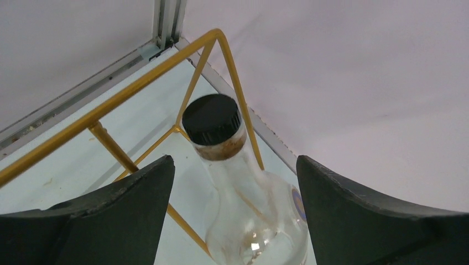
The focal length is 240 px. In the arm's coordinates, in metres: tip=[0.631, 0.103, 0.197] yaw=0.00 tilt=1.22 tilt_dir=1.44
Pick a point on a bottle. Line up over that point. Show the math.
Bottle: pixel (256, 236)
Where the gripper would land: (232, 161)
Gap right in the picture ≈ 0.031 m
Gap up in the picture ≈ -0.048 m
Picture right, in the arm's axes = (cos(yaw), sin(yaw)) = (cos(0.00), sin(0.00)) = (1.000, 0.000)
Picture up, in the arm's axes = (-sin(yaw), cos(yaw)) = (0.000, 1.000)
Move = gap right × picture right + gap up × picture up = 0.031 × (1.000, 0.000) + (-0.048) × (0.000, 1.000) = (0.031, -0.048) m
Goal = tip + move = (0.631, 0.103) + (0.031, -0.048) = (0.662, 0.055) m
Length of the move = √(0.031² + (-0.048)²) = 0.057 m
Already lined up (within 0.02 m)? 0.057 ≥ 0.02, so no
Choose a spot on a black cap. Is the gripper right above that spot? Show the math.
Black cap: pixel (210, 115)
Where the gripper would land: (232, 161)
Gap right in the picture ≈ -0.024 m
Gap up in the picture ≈ 0.013 m
Picture right, in the arm's axes = (cos(yaw), sin(yaw)) = (cos(0.00), sin(0.00)) = (1.000, 0.000)
Picture up, in the arm's axes = (-sin(yaw), cos(yaw)) = (0.000, 1.000)
Move = gap right × picture right + gap up × picture up = -0.024 × (1.000, 0.000) + 0.013 × (0.000, 1.000) = (-0.024, 0.013) m
Goal = tip + move = (0.631, 0.103) + (-0.024, 0.013) = (0.607, 0.116) m
Length of the move = √((-0.024)² + 0.013²) = 0.027 m
Lined up (within 0.02 m)? 0.027 ≥ 0.02, so no
